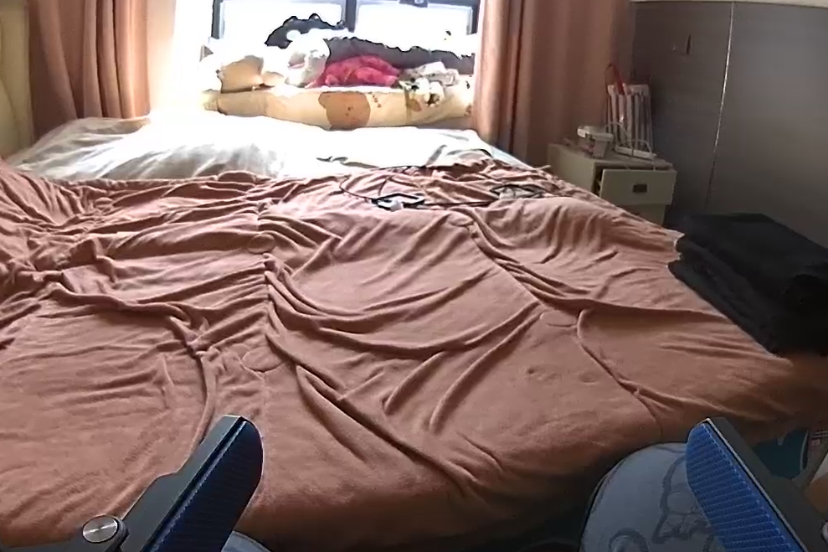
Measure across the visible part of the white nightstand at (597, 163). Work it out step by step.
Actual size ≈ 53.3 cm
Edges: (554, 144), (672, 197)
Size in the image = √((672 - 554)² + (197 - 144)²) = 129 px
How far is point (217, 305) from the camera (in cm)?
65.4
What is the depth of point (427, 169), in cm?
129.2
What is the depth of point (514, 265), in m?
0.838
